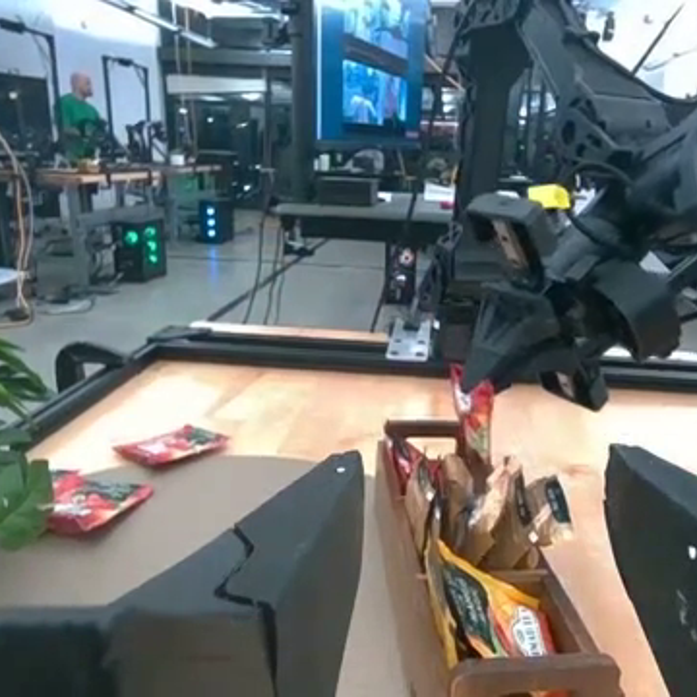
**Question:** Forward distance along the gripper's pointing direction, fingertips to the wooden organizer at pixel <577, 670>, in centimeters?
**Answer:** 9

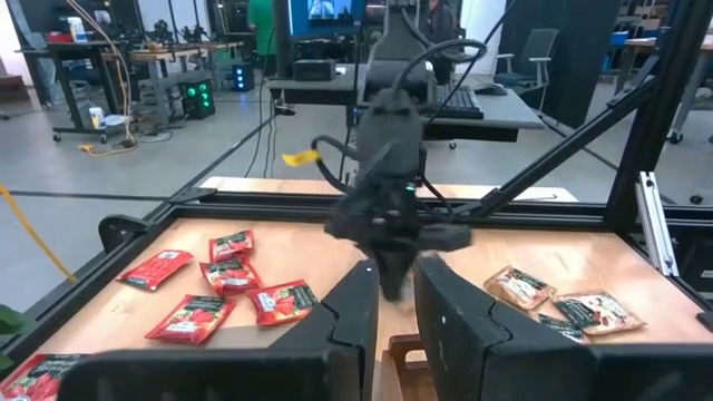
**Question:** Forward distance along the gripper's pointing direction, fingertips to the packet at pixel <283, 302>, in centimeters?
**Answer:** 25

